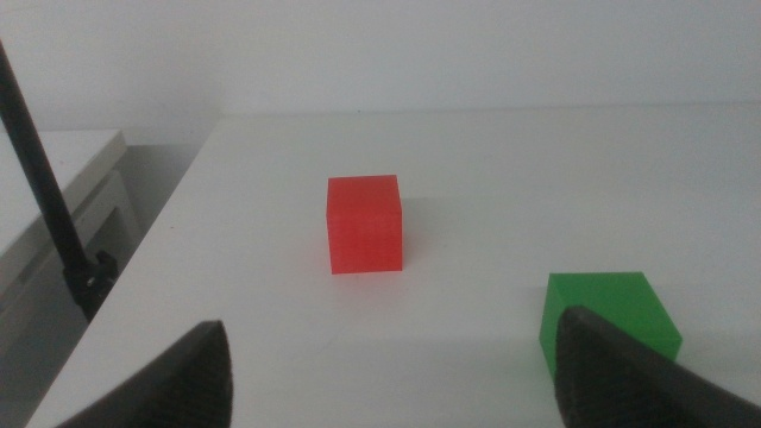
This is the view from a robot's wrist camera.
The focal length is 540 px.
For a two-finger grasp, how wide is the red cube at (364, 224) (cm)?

5.0 cm

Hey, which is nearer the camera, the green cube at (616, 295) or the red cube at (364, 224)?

the green cube

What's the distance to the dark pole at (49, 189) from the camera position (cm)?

43.3 cm

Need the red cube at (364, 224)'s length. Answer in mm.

71 mm

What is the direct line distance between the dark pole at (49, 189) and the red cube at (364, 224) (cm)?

26.7 cm

